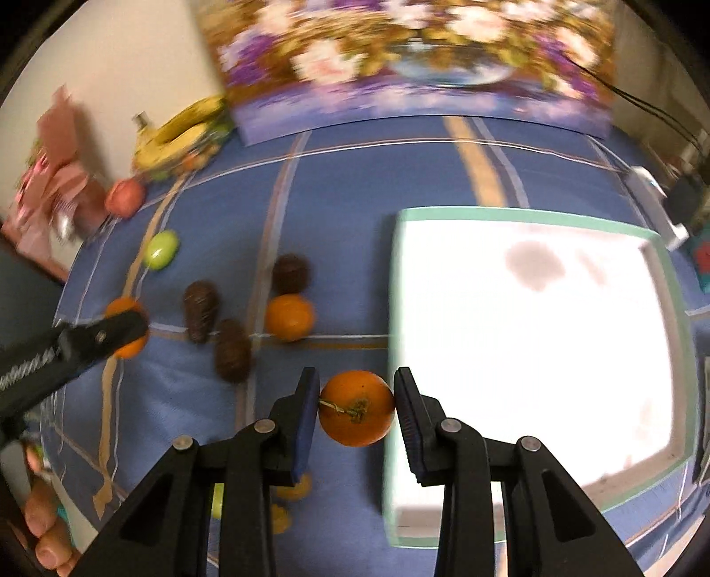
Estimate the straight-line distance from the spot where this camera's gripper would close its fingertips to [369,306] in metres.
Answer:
0.086

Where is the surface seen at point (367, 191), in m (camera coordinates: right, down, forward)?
(0.013, -0.111, 0.249)

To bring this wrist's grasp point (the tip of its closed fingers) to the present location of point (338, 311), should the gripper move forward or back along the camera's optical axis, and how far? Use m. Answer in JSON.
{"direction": "forward", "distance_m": 0.081}

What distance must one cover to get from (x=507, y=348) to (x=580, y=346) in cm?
6.8

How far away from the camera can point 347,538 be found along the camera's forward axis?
142 millimetres

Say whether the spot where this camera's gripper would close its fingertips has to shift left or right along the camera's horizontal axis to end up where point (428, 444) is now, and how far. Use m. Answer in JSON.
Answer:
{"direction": "right", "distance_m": 0.021}

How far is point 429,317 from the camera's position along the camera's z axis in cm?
19.2

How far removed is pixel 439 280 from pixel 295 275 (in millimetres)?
109

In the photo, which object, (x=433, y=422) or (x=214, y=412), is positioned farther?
(x=214, y=412)

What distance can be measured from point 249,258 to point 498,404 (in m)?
0.248

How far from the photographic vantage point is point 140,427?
20.4 centimetres

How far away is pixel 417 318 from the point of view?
19.3cm

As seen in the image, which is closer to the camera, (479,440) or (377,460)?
(479,440)

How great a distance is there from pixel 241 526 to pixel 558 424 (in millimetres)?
203

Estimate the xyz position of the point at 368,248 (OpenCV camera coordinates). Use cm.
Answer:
(1.3, -4.7, 22.5)

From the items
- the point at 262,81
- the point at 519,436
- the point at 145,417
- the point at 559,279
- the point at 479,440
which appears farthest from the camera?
the point at 262,81

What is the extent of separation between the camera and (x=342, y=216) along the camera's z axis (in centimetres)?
24.3

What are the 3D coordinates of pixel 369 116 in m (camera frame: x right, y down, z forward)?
(0.022, -0.254, 0.302)

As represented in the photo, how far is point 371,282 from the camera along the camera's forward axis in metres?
0.214

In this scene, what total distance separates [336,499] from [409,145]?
34.6cm

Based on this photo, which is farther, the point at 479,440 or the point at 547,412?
the point at 547,412

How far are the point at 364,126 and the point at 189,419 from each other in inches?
15.34

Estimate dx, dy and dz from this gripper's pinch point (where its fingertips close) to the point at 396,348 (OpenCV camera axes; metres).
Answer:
(0.025, -0.010, 0.036)

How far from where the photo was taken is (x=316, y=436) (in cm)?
17.8

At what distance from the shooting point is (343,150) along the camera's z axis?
0.285 m

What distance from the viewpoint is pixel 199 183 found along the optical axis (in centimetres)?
33.2

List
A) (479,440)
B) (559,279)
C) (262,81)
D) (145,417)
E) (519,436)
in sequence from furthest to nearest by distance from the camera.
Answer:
(262,81) → (145,417) → (559,279) → (519,436) → (479,440)
